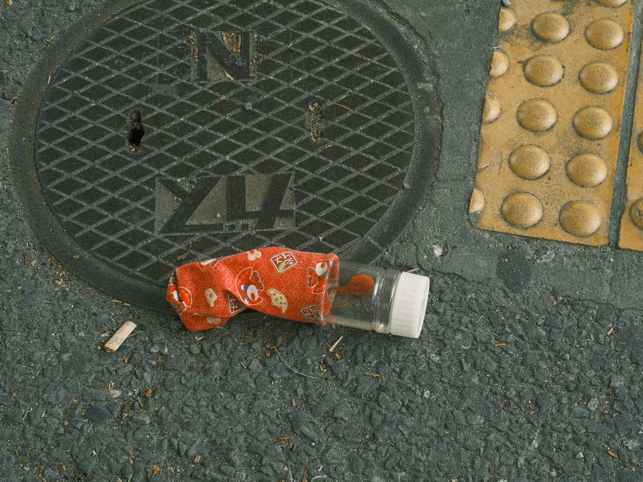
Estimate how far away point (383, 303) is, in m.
2.031
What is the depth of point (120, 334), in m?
2.029
